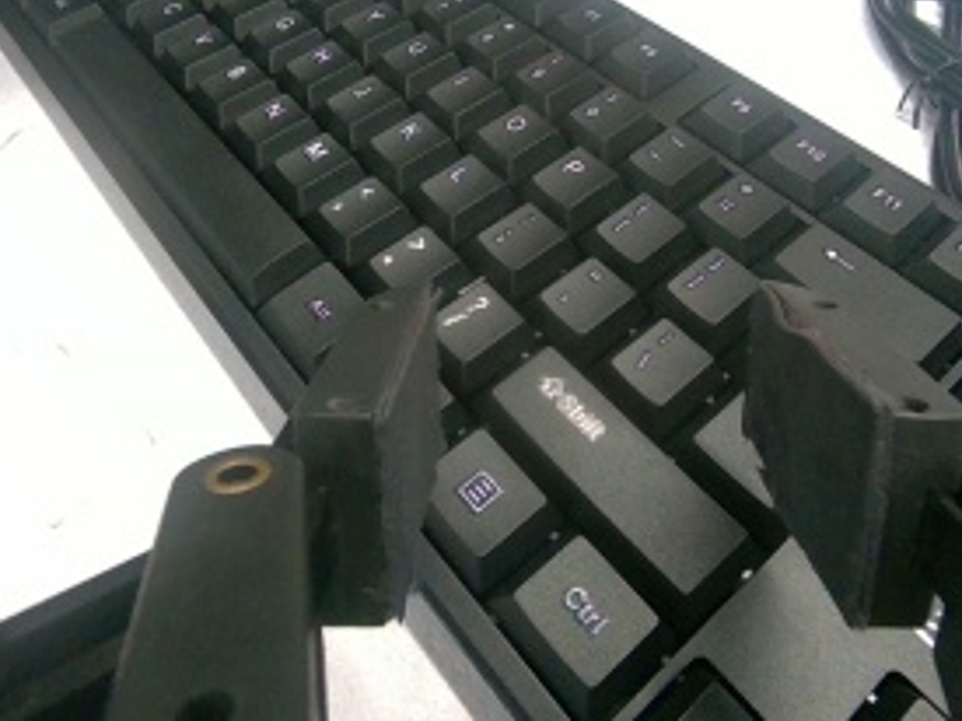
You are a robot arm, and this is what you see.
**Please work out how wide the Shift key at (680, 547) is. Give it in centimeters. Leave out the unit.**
1.7

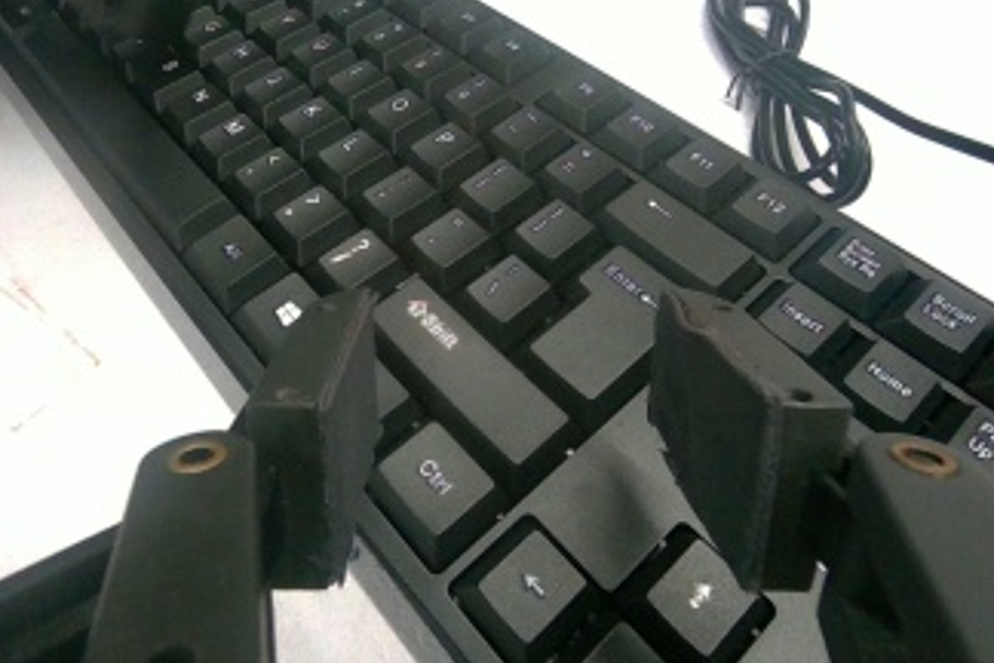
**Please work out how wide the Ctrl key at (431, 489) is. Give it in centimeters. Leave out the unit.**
1.8

